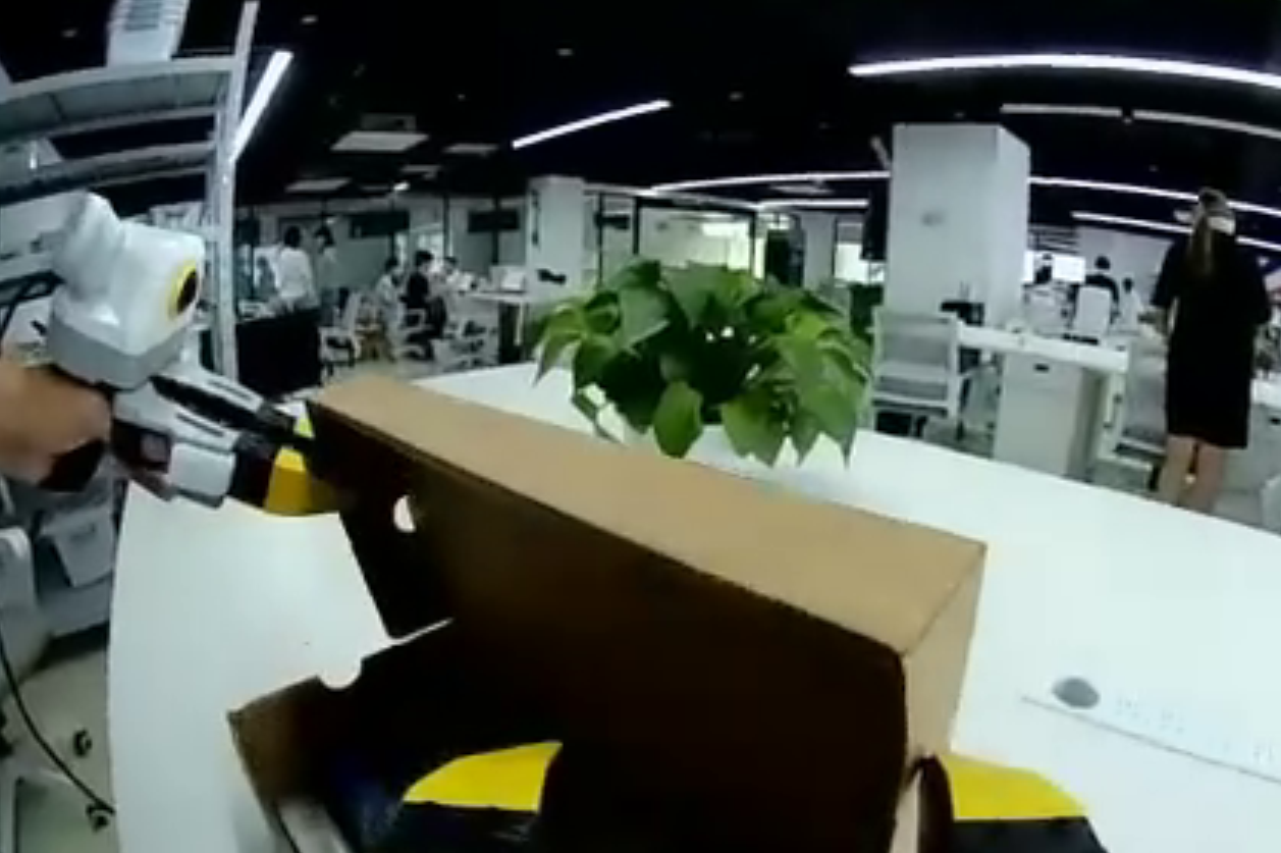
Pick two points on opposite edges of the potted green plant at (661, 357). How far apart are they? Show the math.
Actual size ≈ 37.0 cm
Opposite edges: (531, 343), (871, 381)
Apparent size = √((871 − 531)² + (381 − 343)²) = 342 px
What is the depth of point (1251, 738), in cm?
34.6
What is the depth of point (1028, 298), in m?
5.17
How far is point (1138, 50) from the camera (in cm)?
267.5
